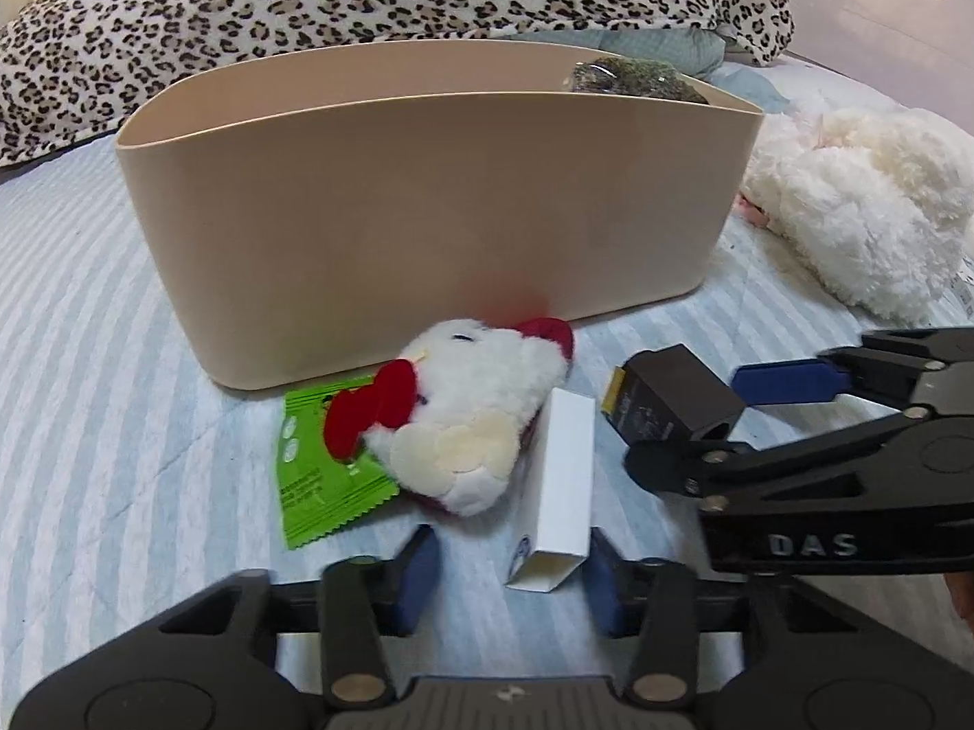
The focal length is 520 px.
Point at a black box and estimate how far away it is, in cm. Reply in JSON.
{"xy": [675, 398], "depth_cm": 17.6}
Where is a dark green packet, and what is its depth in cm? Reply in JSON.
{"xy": [630, 79], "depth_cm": 20.2}
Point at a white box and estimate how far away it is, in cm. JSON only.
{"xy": [558, 484], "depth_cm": 14.6}
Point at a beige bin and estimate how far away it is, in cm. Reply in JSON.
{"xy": [442, 230], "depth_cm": 17.2}
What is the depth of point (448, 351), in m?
0.16
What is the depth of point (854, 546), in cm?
9.2
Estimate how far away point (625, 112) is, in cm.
16.1
